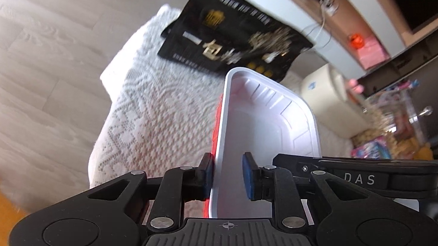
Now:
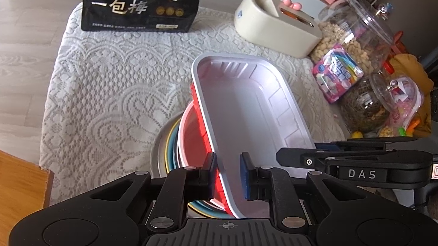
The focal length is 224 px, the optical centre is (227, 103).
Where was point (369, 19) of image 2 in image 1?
[414, 119]
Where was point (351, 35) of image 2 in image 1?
[394, 128]
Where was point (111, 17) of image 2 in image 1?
[198, 57]
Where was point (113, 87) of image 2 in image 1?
[187, 143]
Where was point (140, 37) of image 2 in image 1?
[219, 86]
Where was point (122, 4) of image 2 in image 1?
[218, 48]
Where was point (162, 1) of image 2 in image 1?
[256, 58]
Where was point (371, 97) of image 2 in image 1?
hidden
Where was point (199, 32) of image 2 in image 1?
hidden
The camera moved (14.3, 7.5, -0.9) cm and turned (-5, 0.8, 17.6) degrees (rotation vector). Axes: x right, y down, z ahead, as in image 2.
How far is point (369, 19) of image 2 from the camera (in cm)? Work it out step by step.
Same point in image 1: (414, 119)
Lens distortion: too large to triangulate
Estimated depth: about 52.4 cm
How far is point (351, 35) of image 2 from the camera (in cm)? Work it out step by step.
Same point in image 1: (394, 128)
Lens distortion: too large to triangulate
Estimated depth: about 58.2 cm
